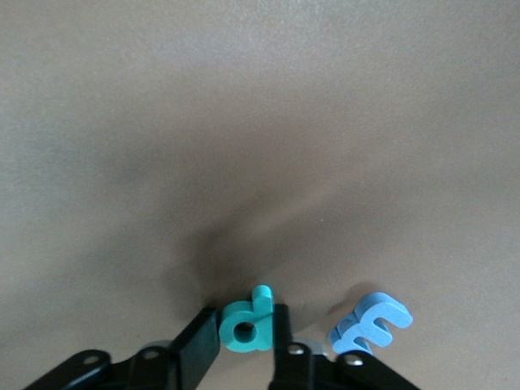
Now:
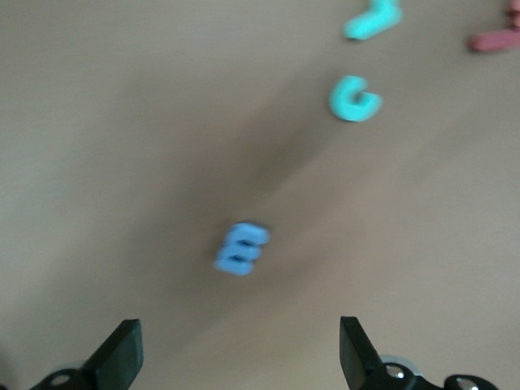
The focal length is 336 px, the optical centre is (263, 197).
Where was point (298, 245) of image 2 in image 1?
[438, 336]
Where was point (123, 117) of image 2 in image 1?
[275, 109]
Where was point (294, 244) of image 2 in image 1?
[435, 334]
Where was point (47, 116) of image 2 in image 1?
[160, 80]
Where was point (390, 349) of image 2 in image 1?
out of view
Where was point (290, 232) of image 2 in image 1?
[436, 317]
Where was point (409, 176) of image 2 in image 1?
out of view
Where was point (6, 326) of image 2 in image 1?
out of view
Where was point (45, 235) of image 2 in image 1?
[89, 263]
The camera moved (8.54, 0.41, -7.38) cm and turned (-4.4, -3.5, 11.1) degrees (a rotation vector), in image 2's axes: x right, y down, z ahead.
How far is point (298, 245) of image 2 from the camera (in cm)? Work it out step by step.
Same point in image 1: (438, 336)
Lens distortion: small
Without the rotation = (438, 336) rotated by (4.4, 3.5, -11.1) degrees = (482, 273)
Parallax in x = 482 - 298 = 184 px
Pixels from centre = 482 - 263 = 219 px
Depth = (focal length * move right - pixels from centre * move ahead) / parallax = (336 * 8.54 - 219 * (-7.38)) / 184 = (2869.44 - (-1616.22)) / 184 = 4485.66 / 184 = 24.4 cm
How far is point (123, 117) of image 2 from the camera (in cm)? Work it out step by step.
Same point in image 1: (275, 109)
Lens distortion: small
Without the rotation = (275, 109) rotated by (4.4, 3.5, -11.1) degrees = (276, 78)
Parallax in x = 276 - 123 = 153 px
Pixels from centre = 276 - 263 = 13 px
Depth = (focal length * move right - pixels from centre * move ahead) / parallax = (336 * 8.54 - 13 * (-7.38)) / 153 = (2869.44 - (-95.94)) / 153 = 2965.38 / 153 = 19.4 cm
